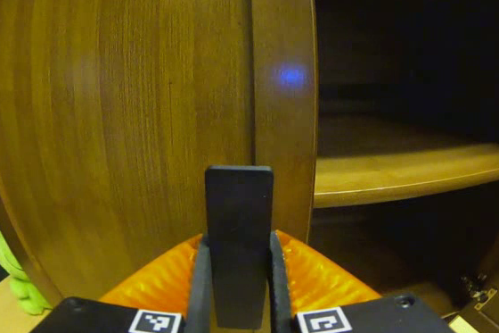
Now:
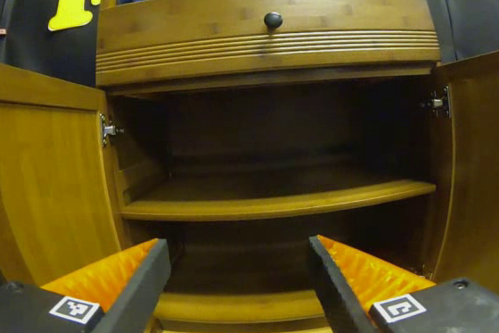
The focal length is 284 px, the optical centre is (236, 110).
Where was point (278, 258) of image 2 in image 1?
hidden
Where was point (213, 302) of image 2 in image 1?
hidden
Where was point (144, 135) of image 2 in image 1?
hidden
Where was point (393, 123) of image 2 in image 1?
[461, 58]
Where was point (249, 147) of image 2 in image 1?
hidden
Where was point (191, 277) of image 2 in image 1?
hidden
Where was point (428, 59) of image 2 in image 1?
out of view
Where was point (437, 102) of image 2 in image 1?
out of view
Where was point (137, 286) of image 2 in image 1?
on the gripper
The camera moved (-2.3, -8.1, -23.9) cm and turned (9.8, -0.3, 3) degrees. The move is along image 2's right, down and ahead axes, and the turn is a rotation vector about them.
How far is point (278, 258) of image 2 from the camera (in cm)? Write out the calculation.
Same point in image 1: hidden, so can't triangulate
Estimated depth ≈ 70.4 cm
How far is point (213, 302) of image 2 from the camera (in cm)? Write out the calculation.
Same point in image 1: hidden, so can't triangulate
Estimated depth ≈ 50.7 cm
